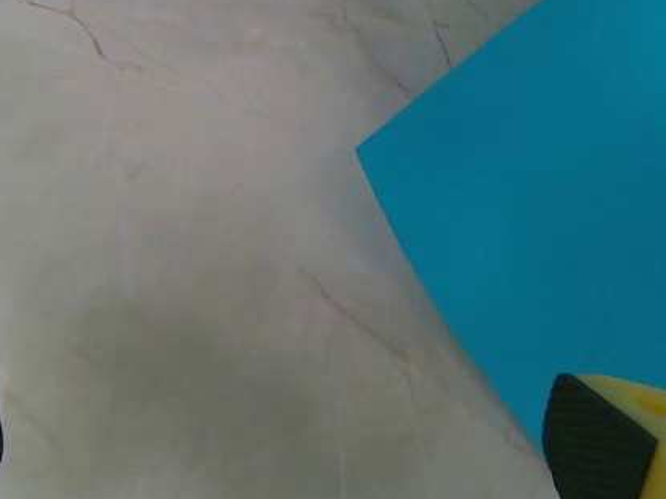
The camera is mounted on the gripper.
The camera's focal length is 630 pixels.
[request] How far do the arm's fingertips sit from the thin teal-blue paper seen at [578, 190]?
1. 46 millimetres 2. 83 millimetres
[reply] 2
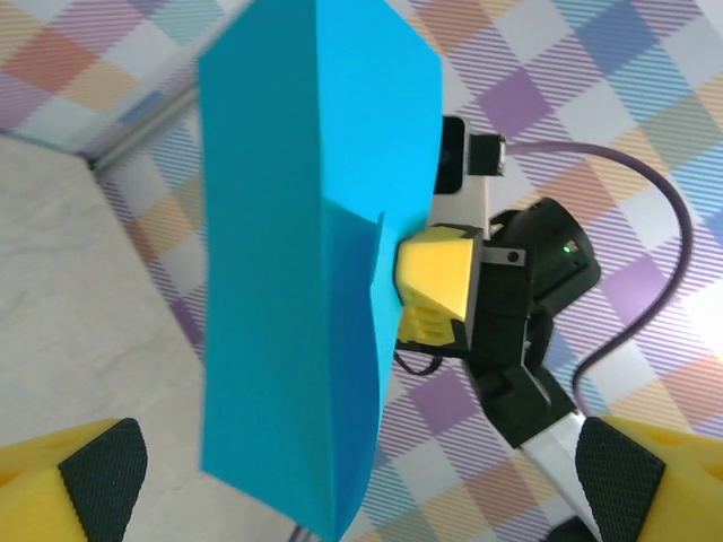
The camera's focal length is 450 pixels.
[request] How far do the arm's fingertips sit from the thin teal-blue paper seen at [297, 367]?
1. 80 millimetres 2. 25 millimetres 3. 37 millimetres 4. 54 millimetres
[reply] 4
